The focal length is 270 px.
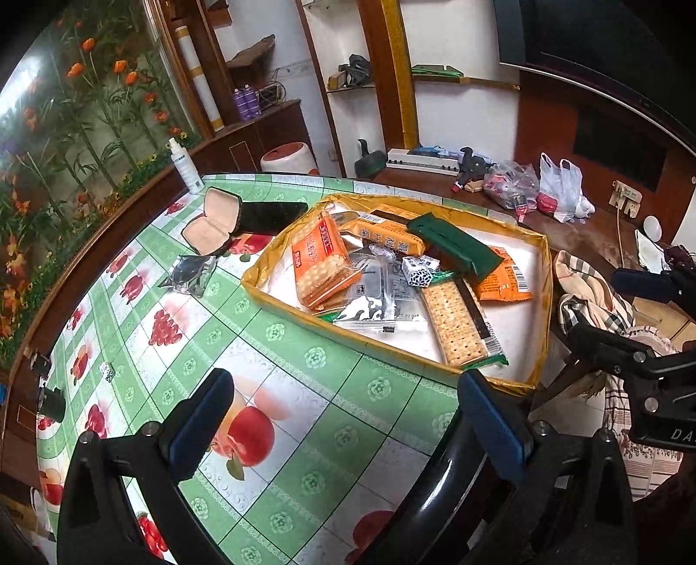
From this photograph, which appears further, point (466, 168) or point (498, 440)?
point (466, 168)

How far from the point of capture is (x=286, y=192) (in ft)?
1.491

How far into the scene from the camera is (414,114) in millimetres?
1061

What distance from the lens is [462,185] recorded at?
1.007 meters

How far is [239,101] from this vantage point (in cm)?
114.0

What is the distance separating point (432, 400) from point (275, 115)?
1665 millimetres

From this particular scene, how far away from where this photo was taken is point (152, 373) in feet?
0.899

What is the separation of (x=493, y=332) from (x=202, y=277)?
0.369 meters

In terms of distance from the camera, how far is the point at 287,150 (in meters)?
1.261

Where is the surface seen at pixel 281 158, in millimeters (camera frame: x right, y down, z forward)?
(-323, -667, 1193)

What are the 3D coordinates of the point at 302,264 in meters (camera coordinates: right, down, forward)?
(-0.043, -0.028, 0.268)

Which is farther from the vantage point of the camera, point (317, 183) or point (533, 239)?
point (317, 183)

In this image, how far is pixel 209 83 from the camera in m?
1.099

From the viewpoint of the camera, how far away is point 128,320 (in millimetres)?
351

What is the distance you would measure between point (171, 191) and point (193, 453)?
1.483 meters

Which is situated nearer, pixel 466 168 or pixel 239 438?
pixel 239 438

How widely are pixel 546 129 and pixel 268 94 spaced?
1.546 metres

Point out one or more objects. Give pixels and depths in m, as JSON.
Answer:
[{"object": "yellow-rimmed tray", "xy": [541, 279], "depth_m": 0.211}, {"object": "table", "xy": [304, 412], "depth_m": 0.220}]
